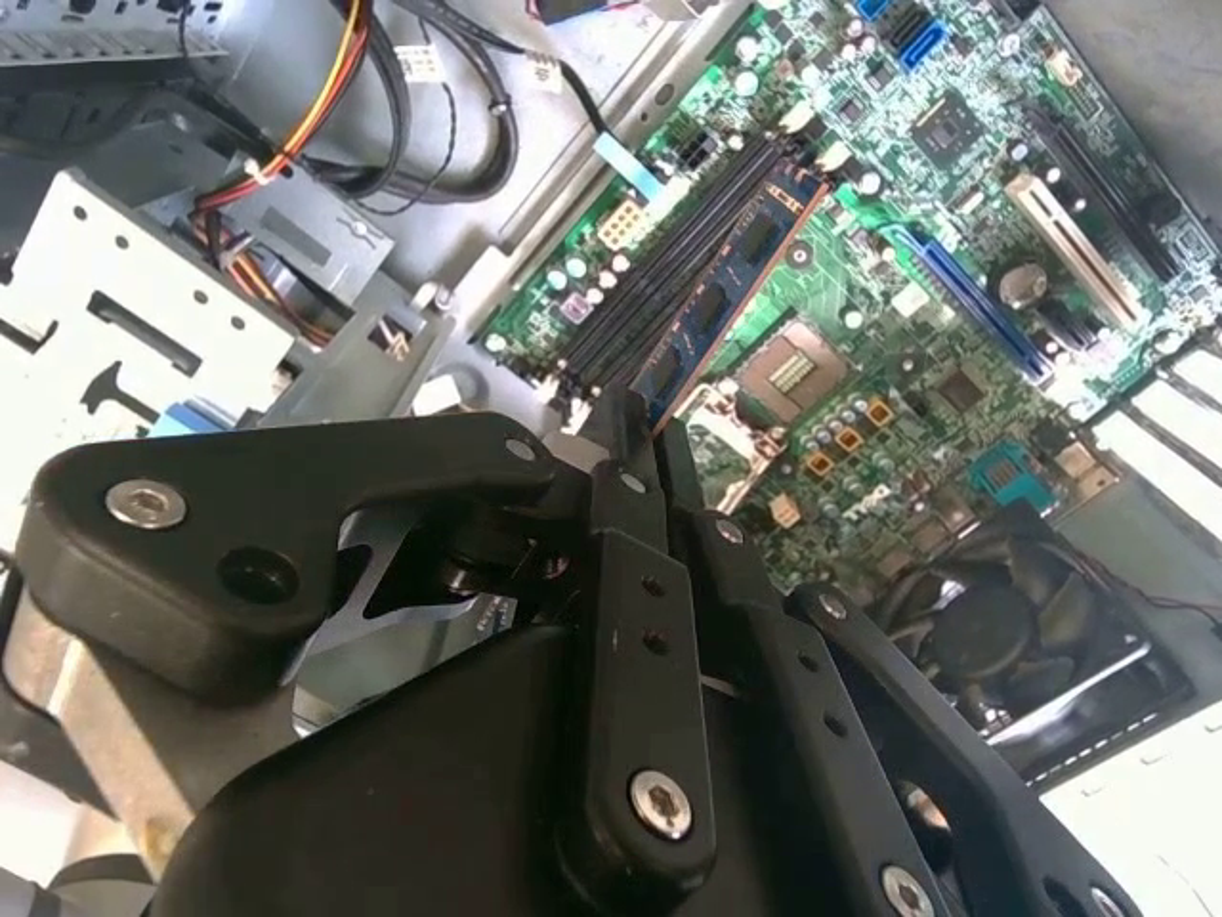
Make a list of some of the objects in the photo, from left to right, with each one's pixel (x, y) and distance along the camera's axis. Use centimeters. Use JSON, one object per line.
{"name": "black cable bundle", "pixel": [130, 111], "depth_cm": 23.1}
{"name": "black cable bundle", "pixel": [365, 182], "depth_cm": 29.7}
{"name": "black cable bundle", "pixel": [499, 167], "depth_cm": 31.5}
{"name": "black cable bundle", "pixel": [613, 346], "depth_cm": 33.7}
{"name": "green computer motherboard", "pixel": [995, 256], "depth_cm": 32.1}
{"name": "black cooling fan", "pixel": [1009, 625], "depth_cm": 29.2}

